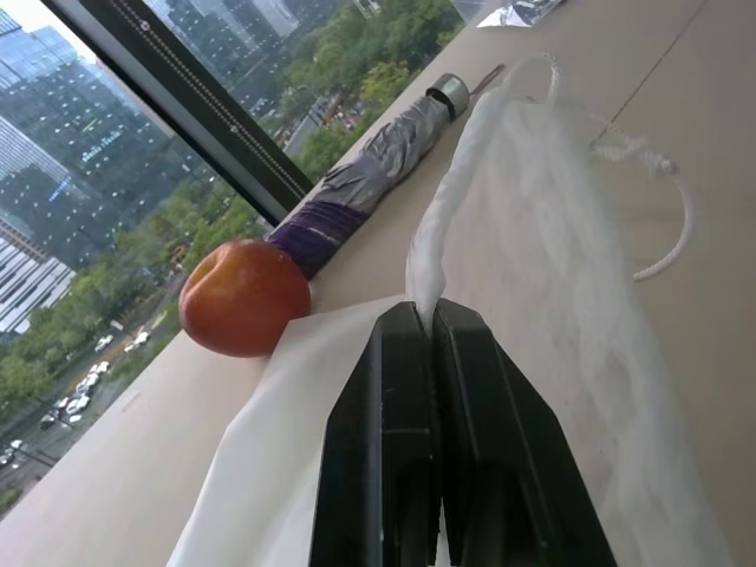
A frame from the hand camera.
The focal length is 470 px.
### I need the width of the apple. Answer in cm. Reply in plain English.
The apple measures 8.7 cm across.

